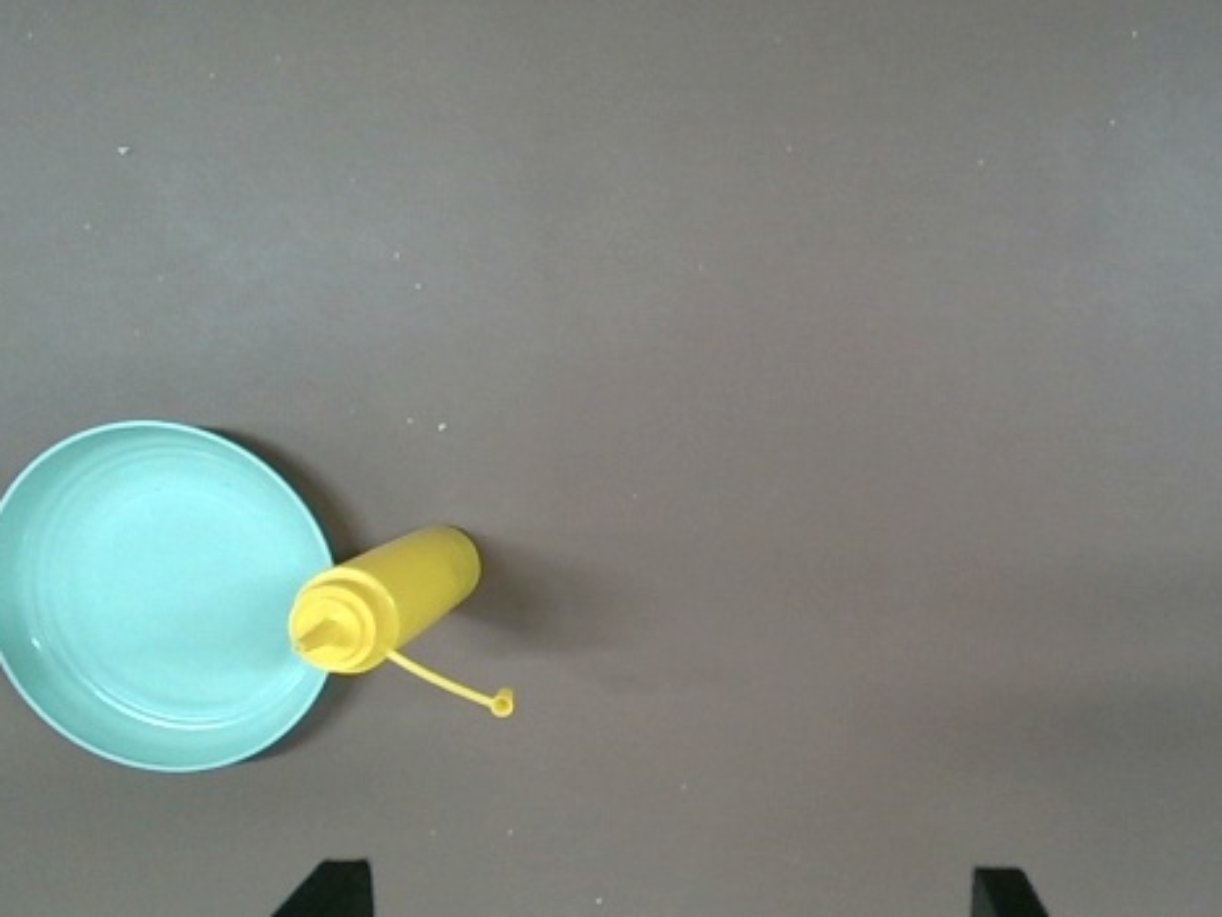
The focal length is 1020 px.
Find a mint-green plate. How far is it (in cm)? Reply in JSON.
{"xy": [151, 555], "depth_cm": 57.4}
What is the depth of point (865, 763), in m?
0.59
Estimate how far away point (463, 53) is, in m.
0.54
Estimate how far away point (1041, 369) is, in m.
0.56
